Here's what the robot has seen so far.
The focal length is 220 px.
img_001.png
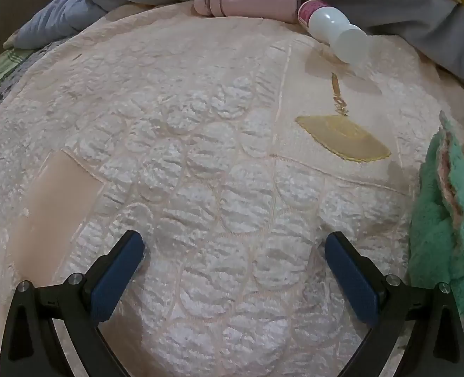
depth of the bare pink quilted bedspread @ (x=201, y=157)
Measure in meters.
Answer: 0.131
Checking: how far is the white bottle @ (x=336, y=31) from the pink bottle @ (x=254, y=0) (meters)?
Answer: 0.142
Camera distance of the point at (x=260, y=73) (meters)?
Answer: 0.166
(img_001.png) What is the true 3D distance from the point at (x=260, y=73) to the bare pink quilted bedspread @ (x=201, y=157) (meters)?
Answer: 0.097
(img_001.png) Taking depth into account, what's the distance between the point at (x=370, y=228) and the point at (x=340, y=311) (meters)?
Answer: 0.050
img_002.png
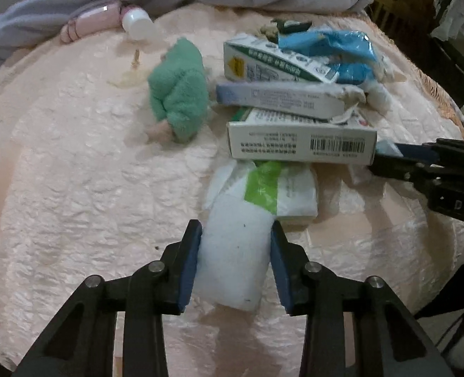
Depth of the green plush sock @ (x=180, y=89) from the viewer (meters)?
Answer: 0.160
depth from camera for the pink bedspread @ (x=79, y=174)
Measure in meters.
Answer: 0.164
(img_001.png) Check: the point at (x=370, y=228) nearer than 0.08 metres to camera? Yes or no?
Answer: No
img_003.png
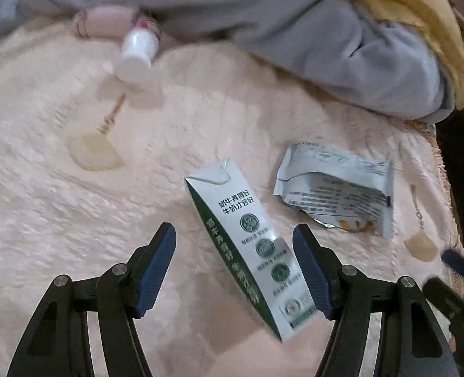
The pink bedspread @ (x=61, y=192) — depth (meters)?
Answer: 0.154
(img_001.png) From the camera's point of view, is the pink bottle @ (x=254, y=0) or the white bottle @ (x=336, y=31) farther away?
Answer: pink bottle
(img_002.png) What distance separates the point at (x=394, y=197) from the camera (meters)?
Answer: 0.152
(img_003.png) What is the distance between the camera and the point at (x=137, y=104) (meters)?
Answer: 0.217
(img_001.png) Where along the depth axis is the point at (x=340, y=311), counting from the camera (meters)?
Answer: 0.084
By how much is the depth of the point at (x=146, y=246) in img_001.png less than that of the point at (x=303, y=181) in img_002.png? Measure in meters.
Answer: 0.043
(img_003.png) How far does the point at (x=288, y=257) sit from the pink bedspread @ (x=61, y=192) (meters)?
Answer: 0.196
